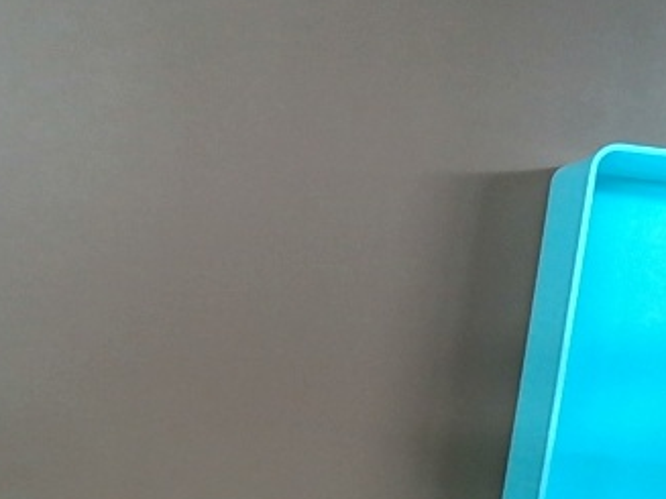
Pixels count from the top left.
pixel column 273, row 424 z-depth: 54.8 centimeters.
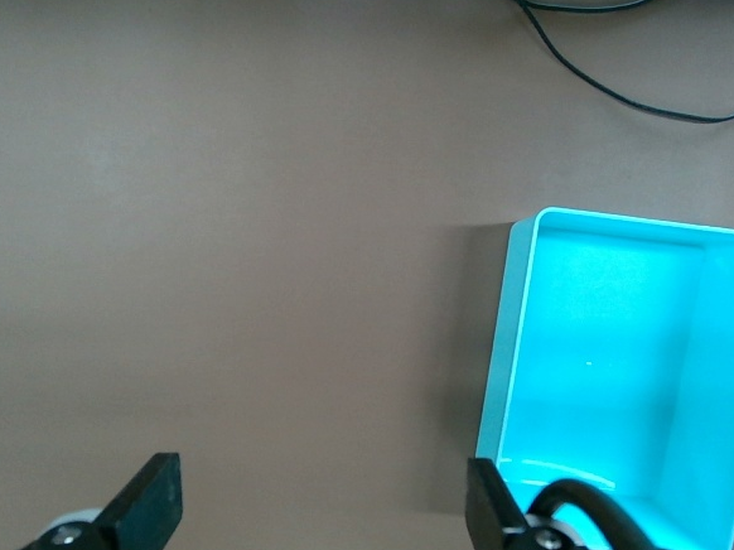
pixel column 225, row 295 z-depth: 53.8 centimeters.
